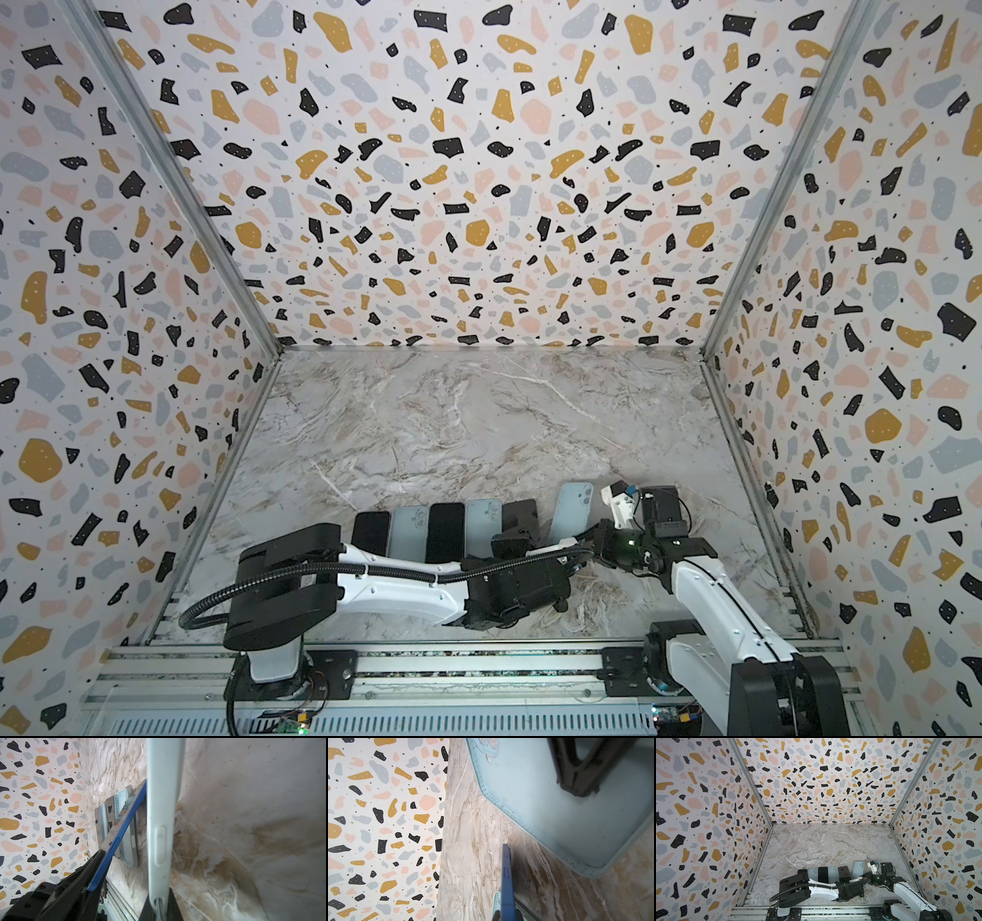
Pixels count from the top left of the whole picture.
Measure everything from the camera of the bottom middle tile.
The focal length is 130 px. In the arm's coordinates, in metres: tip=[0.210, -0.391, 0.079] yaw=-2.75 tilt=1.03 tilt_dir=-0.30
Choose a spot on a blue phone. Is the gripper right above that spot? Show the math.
Blue phone: at (507, 878)
Going straight down, the gripper lands at: (559, 900)
Error right in the picture ≈ 0.000 m
Error up in the picture ≈ 0.026 m
Picture right, in the arm's axes = (cos(yaw), sin(yaw)) = (cos(-2.75), sin(-2.75)) = (-0.924, -0.382)
Picture up, in the arm's axes = (-sin(yaw), cos(yaw)) = (0.382, -0.924)
Move = error right × picture right + error up × picture up = 0.000 × (-0.924, -0.382) + 0.026 × (0.382, -0.924) = (0.010, -0.024) m
Goal = tip + move = (0.210, -0.391) + (0.010, -0.024) = (0.220, -0.415) m
Distance to move = √(0.010² + (-0.024)²) = 0.026 m
Lined up (within 0.02 m)? 0.026 ≥ 0.02, so no
